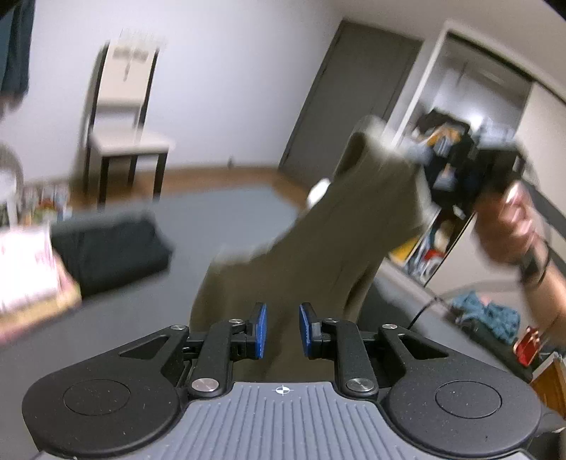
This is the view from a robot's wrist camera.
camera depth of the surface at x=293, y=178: 284 centimetres
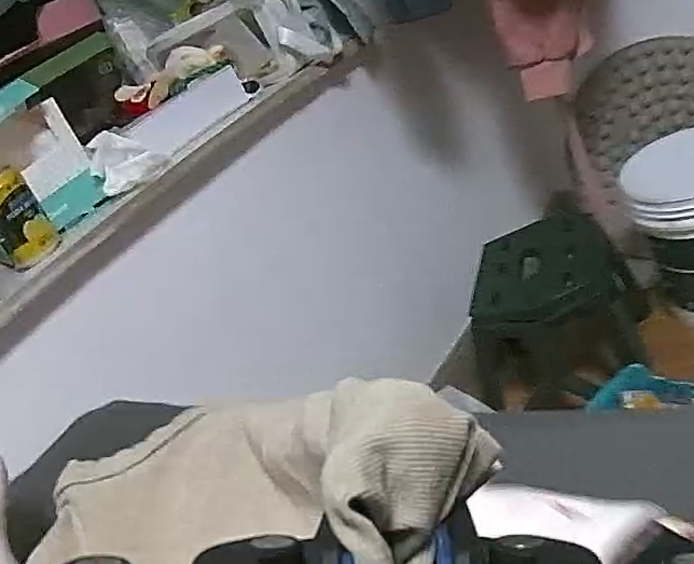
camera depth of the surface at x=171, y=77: 111 centimetres
